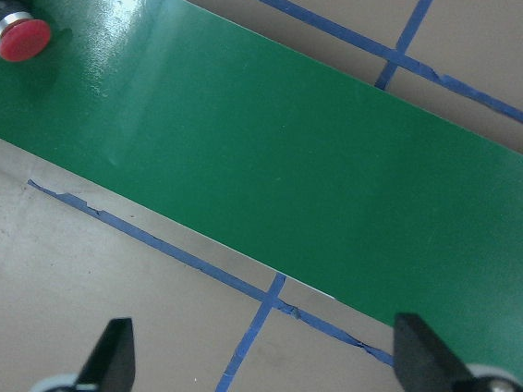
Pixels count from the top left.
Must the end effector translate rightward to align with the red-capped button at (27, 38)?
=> Nope
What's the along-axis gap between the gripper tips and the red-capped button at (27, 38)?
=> 15.3 centimeters
